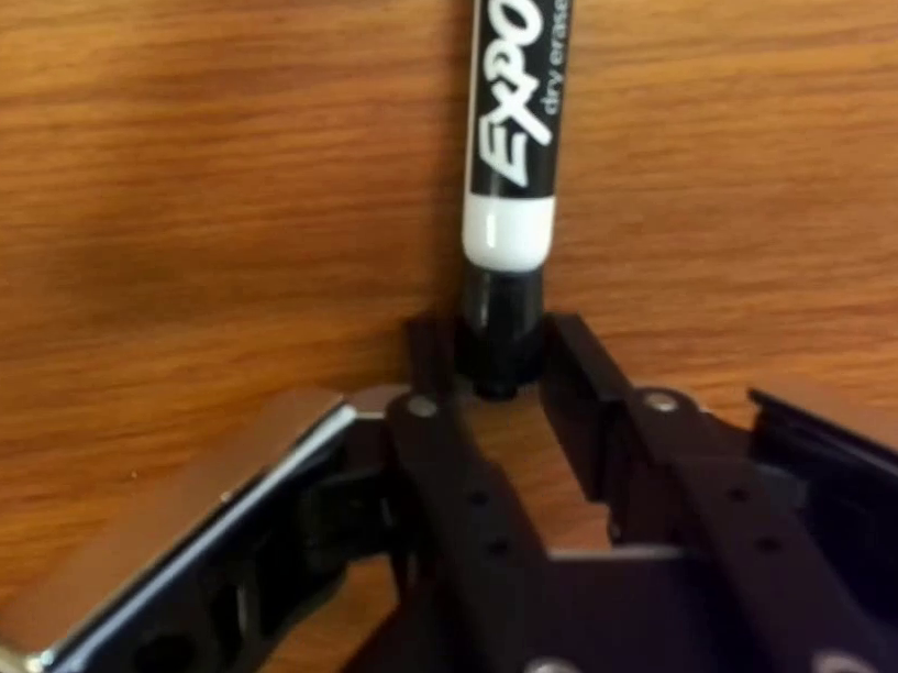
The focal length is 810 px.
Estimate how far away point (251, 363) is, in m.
0.186
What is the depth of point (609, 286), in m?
0.190
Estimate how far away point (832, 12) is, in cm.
17.5
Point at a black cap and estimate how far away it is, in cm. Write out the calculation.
Position in the image: (500, 324)
Edges: (495, 398), (505, 273)
Apparent size = √((505 − 495)² + (398 − 273)²) = 125 px
Real size ≈ 2.7 cm
Distance = focal length × real size / apparent size = 810 × 2.7 / 125 = 17.5 cm
